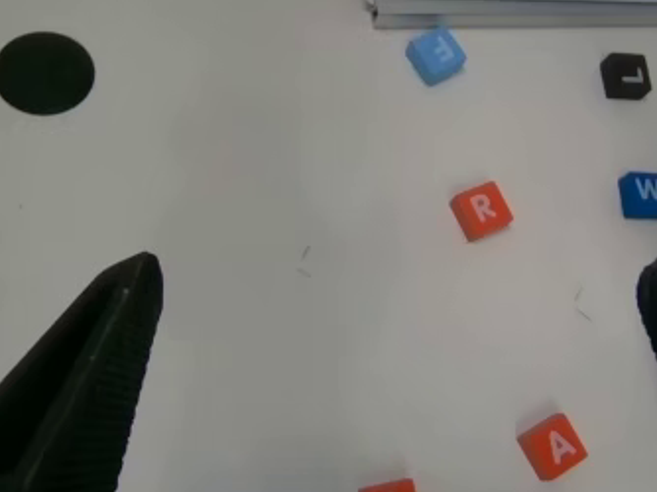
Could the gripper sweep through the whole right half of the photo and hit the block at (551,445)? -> yes
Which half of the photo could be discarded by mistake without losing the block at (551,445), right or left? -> left
